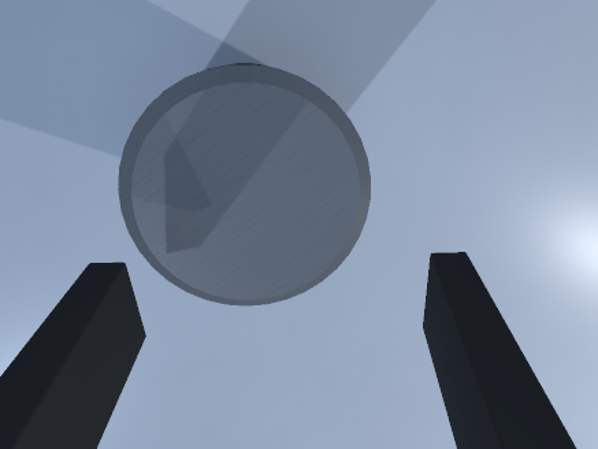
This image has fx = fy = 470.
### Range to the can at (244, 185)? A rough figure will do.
Its depth is about 0.12 m.

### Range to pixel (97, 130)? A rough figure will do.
Its depth is about 0.23 m.

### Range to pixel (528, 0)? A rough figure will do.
Its depth is about 0.23 m.

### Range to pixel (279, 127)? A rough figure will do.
Its depth is about 0.12 m.

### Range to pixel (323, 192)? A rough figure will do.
Its depth is about 0.12 m.

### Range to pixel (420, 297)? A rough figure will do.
Its depth is about 0.28 m.

